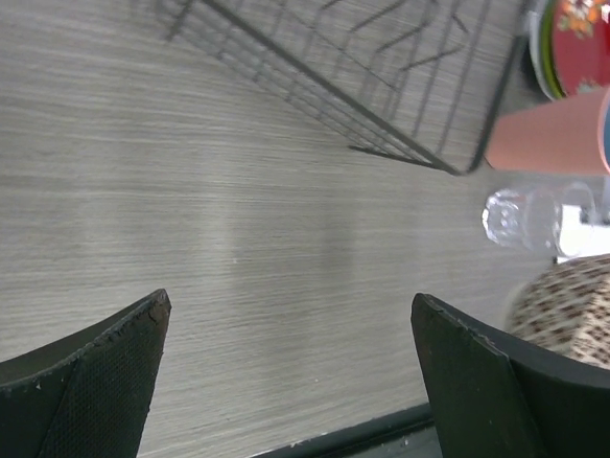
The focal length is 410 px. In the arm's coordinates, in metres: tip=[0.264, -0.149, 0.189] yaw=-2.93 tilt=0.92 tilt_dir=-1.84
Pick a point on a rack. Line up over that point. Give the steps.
Rack: pixel (403, 73)
Going straight down, the gripper lands at: (169, 255)
Gap right in the image ≈ 0.227 m
Gap up in the image ≈ 0.167 m
Image right, in the arm's axes = (cos(yaw), sin(yaw)) = (cos(-2.93), sin(-2.93)) = (-0.978, -0.210)
Image up, in the arm's axes = (-sin(yaw), cos(yaw)) = (0.210, -0.978)
Move = gap right × image right + gap up × image up = 0.227 × (-0.978, -0.210) + 0.167 × (0.210, -0.978) = (-0.187, -0.211) m
New position = tip + move = (0.264, -0.149) + (-0.187, -0.211) = (0.077, -0.360) m
Distance to move = √((-0.187)² + (-0.211)²) = 0.282 m
Already lined up (within 0.02 m)? 0.282 ≥ 0.02, so no
